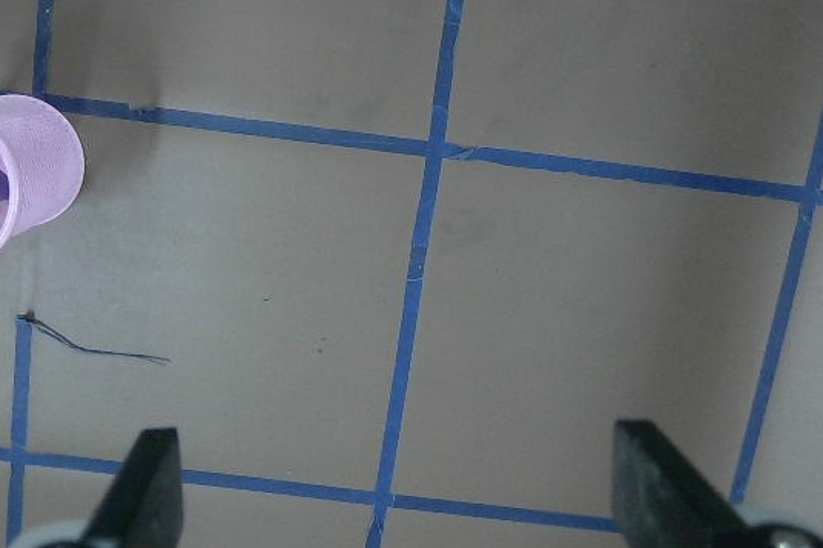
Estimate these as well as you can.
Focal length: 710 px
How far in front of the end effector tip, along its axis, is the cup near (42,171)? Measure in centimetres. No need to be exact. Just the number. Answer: 23
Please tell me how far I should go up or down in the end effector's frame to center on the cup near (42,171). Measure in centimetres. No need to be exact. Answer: 4 up
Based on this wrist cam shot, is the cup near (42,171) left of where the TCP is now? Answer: yes
